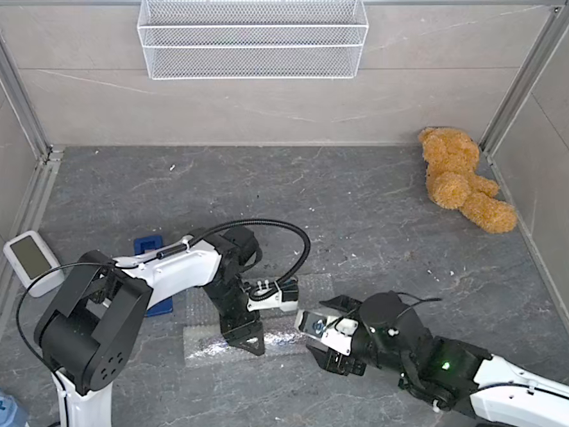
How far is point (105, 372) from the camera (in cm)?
50.0
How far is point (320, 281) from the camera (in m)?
0.98
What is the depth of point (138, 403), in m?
0.83
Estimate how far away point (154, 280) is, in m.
0.55
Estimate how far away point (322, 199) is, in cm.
112.9
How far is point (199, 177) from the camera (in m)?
1.18
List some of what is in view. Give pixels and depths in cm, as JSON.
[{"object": "tan teddy bear", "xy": [448, 187], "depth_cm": 95.4}]
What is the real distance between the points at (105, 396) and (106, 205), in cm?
59.6
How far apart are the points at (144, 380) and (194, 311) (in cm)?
15.6
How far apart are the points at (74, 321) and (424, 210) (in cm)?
86.4
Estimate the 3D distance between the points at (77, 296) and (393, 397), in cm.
61.0
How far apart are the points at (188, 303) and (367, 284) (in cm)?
37.7
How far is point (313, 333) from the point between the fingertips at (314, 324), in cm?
13.8
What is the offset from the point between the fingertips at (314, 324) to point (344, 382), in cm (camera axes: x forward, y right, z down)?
4.6, 6.2, 11.9
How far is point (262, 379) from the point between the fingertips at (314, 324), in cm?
15.2
